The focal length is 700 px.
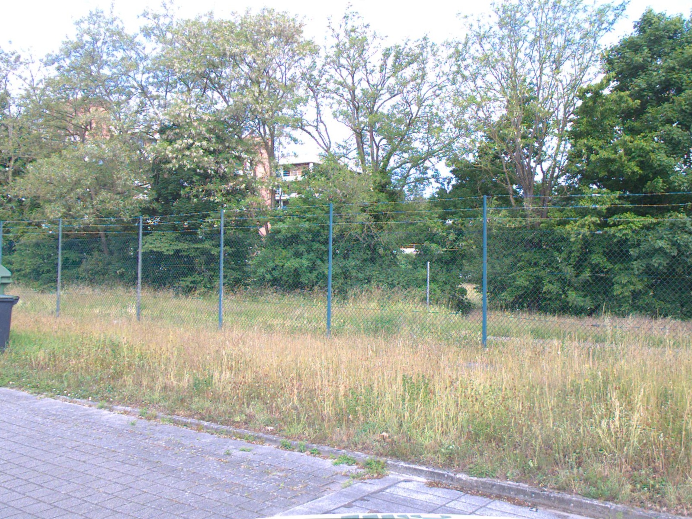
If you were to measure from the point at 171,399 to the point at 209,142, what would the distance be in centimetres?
2417

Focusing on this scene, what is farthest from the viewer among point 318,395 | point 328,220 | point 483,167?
point 328,220

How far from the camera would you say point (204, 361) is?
856cm

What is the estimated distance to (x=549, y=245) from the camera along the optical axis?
78.8 feet

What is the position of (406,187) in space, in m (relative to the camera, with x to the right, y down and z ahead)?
(2.39, -2.70, 27.46)

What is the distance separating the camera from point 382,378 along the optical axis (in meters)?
6.51

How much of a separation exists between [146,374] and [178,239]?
89.8 ft

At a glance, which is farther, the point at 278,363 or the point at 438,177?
the point at 438,177

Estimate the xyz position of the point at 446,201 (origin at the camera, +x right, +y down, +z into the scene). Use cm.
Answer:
(401, -220, 2779)

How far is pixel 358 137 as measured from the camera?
29360 millimetres

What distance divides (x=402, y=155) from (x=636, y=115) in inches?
392

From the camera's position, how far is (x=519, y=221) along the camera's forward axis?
24151 mm

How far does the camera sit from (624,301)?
20.4 m

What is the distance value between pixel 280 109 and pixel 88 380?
2619cm

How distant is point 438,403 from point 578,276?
17.3 metres

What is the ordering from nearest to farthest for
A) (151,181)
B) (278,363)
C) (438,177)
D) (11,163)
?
(278,363)
(438,177)
(151,181)
(11,163)

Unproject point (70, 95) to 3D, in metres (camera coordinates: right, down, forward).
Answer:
(-15.32, -8.67, 39.09)

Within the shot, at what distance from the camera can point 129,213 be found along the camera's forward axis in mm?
30595

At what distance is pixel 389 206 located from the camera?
27.7 metres

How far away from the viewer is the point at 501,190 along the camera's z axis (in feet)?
94.2

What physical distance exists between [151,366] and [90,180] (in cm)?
2346

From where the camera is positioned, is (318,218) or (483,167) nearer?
(483,167)

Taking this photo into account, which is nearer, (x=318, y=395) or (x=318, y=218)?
(x=318, y=395)
